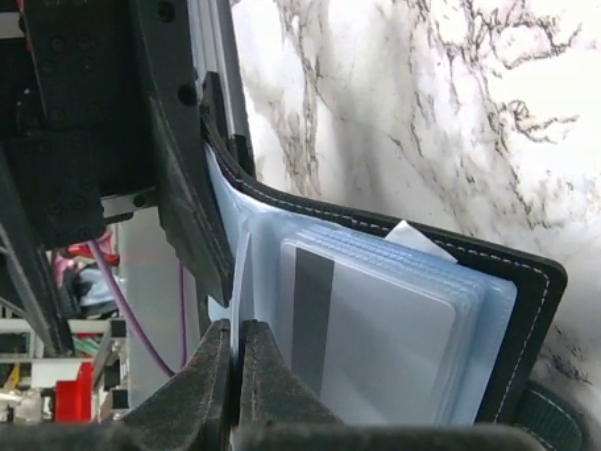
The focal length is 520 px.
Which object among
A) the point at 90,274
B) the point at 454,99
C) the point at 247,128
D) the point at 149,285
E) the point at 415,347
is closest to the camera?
the point at 415,347

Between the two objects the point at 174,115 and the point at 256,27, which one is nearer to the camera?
the point at 174,115

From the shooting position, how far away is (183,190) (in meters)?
0.187

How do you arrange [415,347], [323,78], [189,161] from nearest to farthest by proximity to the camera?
[415,347], [189,161], [323,78]

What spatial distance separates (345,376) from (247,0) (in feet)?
1.232

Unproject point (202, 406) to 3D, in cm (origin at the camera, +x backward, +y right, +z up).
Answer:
(-8.3, -1.6, -3.0)

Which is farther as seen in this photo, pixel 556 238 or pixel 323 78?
pixel 323 78

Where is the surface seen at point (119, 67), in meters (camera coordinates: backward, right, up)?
(-0.204, -0.072, 0.062)

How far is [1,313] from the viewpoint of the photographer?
2.095 metres

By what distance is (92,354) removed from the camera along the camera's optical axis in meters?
2.104

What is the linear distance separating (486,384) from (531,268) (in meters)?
0.031

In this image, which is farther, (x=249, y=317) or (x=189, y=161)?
(x=189, y=161)

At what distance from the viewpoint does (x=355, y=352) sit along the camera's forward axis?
146mm

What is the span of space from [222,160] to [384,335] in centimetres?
8.6

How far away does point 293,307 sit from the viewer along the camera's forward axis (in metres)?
0.155

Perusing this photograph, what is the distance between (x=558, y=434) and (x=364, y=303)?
0.068 m

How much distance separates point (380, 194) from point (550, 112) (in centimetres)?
9.1

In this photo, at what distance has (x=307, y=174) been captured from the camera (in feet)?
1.044

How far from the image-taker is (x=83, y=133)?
20.3 centimetres

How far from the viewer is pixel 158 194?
21.8cm

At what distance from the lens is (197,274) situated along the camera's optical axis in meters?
0.196

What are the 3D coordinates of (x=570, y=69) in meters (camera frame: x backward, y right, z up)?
(-0.168, 0.083, 0.048)

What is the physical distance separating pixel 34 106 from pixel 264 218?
104 millimetres
